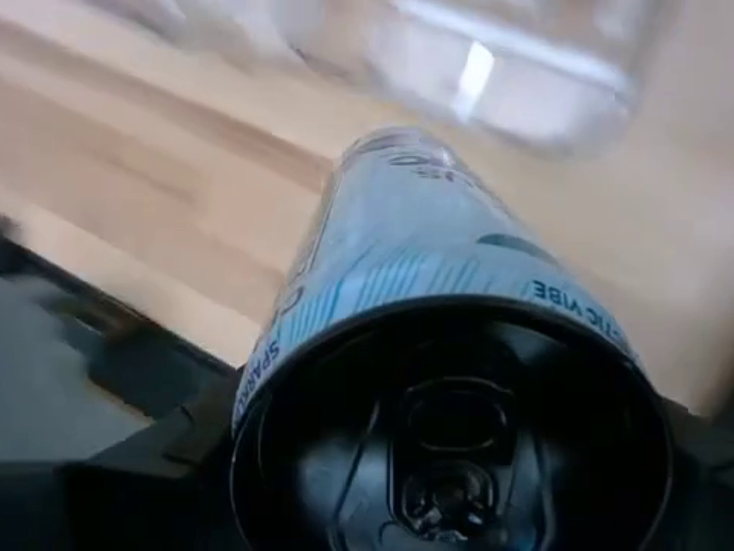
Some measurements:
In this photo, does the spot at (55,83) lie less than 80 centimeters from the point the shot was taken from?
yes

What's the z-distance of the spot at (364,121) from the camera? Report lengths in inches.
Somewhere near 13.4 inches.

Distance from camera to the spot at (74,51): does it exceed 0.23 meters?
yes

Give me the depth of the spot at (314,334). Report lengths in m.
It's roughly 0.066 meters from the lens.

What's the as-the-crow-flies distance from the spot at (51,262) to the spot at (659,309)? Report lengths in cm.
About 48.7 centimeters apart.

